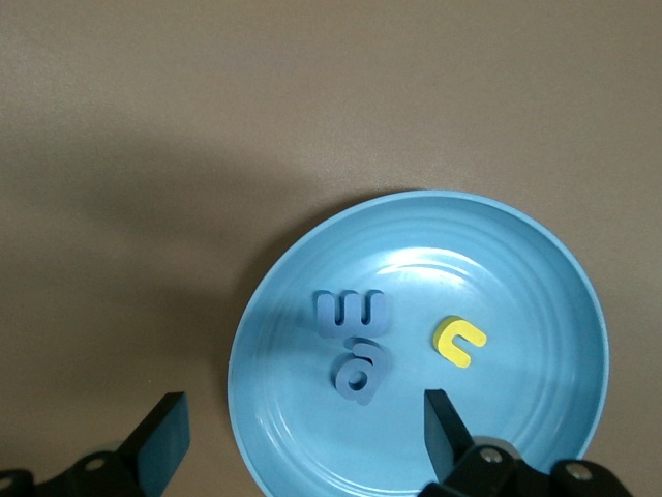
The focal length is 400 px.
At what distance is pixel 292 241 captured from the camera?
21.0 centimetres

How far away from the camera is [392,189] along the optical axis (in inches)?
8.35

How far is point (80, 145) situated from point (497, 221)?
0.688 feet

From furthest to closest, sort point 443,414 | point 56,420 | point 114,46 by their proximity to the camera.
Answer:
point 56,420, point 114,46, point 443,414

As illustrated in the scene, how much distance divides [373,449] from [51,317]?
0.186 meters

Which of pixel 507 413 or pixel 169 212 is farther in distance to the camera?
pixel 507 413

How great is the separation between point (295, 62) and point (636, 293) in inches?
9.18

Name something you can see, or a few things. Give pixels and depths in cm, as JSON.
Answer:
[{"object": "blue plate", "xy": [538, 312], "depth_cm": 22.0}]

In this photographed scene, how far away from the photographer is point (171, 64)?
193mm

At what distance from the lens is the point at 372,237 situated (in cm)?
20.6

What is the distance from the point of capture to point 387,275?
0.702 feet

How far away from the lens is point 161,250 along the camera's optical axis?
8.04 inches

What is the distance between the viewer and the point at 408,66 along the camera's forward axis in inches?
8.06

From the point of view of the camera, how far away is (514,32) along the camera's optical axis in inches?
8.17

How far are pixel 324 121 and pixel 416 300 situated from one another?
0.348 feet

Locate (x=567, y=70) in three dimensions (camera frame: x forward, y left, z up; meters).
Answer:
(0.213, -0.126, 0.096)

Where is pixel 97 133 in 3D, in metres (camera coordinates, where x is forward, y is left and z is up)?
(0.194, 0.115, 0.057)

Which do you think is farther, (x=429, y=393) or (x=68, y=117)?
(x=68, y=117)
